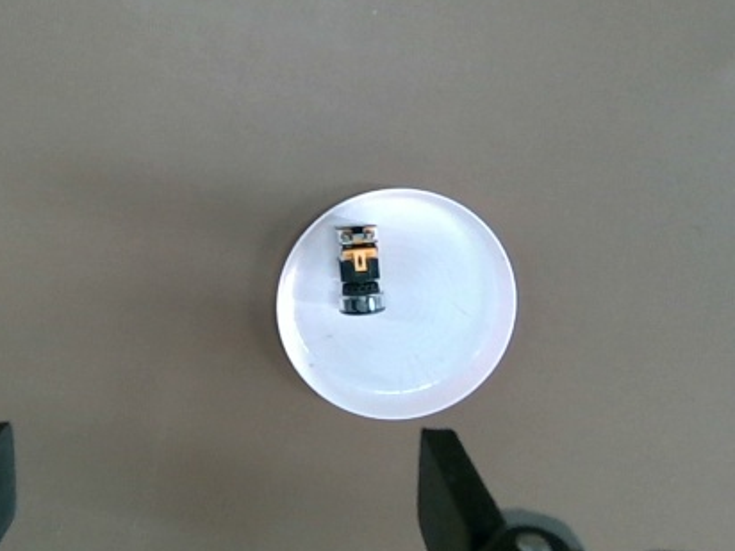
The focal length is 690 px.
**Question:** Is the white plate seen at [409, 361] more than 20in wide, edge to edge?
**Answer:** No

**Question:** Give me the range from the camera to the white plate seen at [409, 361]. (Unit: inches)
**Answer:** 21.8in

